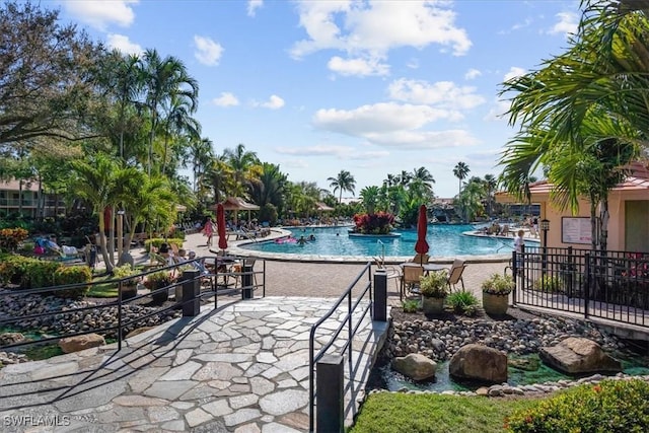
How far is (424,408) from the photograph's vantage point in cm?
421

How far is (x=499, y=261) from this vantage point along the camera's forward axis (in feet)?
51.5

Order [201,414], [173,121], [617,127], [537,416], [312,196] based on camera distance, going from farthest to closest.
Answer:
[312,196], [173,121], [617,127], [201,414], [537,416]

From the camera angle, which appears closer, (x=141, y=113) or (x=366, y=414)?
(x=366, y=414)

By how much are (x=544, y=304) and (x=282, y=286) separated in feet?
20.9

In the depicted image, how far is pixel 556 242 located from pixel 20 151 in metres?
20.6

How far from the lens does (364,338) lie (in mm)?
5988

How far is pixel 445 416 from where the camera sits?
4.04 meters

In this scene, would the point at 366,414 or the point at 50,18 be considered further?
the point at 50,18

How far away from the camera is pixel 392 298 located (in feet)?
31.5

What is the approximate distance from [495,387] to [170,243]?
15869 millimetres

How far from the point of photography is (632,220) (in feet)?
35.8

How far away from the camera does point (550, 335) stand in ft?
24.4

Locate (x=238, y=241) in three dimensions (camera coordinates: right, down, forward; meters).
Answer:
(-5.44, 1.61, 25.92)

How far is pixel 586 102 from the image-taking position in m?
3.65

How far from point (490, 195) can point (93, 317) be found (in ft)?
204

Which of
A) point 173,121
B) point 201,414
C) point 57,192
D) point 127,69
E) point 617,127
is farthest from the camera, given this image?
point 57,192

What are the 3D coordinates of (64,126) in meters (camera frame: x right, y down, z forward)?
(-9.33, -3.24, 14.65)

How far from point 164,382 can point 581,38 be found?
214 inches

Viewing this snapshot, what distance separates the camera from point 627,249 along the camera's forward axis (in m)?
10.8

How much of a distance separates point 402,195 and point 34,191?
39904 millimetres

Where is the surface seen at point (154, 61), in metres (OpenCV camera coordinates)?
(-8.78, -8.02, 21.11)
